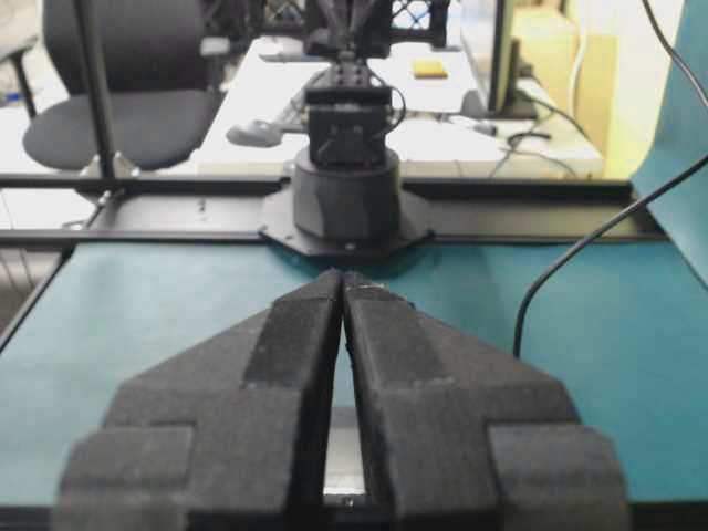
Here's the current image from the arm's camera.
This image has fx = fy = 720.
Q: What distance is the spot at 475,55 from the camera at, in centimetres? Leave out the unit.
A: 138.9
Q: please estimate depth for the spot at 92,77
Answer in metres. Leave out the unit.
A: 0.830
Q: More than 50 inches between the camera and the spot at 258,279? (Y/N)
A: N
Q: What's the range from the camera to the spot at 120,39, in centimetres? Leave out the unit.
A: 195.6
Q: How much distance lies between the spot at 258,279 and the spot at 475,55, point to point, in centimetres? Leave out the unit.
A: 85.6
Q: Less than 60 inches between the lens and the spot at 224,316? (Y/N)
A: Y
